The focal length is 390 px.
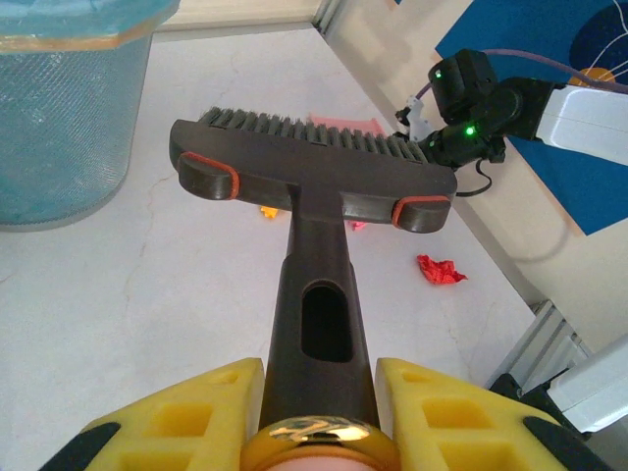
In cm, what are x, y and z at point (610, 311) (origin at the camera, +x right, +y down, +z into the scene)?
(49.8, 12.9, 64.2)

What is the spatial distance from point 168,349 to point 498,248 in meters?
0.618

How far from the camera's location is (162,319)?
41.6 centimetres

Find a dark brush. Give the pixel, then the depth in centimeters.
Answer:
(312,172), 17.0 centimeters

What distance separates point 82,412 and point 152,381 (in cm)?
6.3

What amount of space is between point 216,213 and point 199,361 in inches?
7.33

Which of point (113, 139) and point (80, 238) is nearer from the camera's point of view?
point (113, 139)

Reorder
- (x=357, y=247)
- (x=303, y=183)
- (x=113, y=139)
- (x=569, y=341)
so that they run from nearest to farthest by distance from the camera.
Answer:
(x=303, y=183) → (x=113, y=139) → (x=357, y=247) → (x=569, y=341)

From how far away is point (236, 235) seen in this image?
499mm

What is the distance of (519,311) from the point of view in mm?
662

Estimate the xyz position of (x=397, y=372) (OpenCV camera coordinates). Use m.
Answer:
(0.018, 0.029, 0.082)

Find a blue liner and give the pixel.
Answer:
[59,108]

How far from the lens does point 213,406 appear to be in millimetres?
71

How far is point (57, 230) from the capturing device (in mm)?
412

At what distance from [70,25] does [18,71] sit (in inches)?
1.81

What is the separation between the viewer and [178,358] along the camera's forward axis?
40.5 cm

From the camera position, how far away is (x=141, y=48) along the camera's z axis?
288mm

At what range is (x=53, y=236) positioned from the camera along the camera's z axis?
40.7 centimetres

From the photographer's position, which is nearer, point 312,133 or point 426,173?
point 426,173
